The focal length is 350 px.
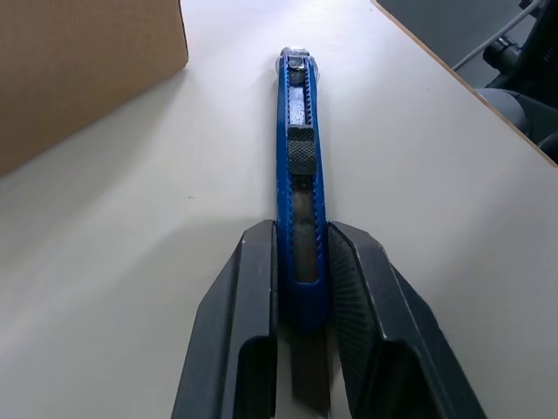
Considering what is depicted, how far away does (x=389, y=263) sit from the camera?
71 millimetres

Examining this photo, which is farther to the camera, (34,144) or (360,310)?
(34,144)

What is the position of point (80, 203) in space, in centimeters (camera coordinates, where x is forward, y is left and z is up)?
(11.0, 6.4, 0.2)

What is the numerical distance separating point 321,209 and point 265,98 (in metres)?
0.060

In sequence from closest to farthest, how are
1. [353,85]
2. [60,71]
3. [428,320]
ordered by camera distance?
1. [428,320]
2. [60,71]
3. [353,85]

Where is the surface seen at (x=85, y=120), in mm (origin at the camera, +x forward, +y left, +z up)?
(120, 68, 32)

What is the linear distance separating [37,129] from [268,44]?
0.098 meters

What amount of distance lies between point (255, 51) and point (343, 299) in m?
0.120

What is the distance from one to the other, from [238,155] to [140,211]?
1.47 inches

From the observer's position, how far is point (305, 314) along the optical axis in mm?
83

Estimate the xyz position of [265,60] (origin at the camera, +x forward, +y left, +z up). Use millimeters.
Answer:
(149, 6, 65)

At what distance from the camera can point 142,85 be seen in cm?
12.9

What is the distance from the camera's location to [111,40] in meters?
0.111

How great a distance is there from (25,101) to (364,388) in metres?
0.119

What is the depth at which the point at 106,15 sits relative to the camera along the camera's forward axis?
0.104 m

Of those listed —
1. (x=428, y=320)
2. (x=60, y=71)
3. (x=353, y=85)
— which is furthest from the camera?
(x=353, y=85)

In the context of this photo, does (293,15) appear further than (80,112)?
Yes

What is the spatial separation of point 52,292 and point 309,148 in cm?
8.7

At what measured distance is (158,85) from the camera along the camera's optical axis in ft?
0.455

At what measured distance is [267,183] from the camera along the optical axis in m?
0.114

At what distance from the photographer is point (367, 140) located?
131mm

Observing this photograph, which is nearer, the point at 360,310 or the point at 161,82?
the point at 360,310

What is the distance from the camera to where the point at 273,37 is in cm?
15.7
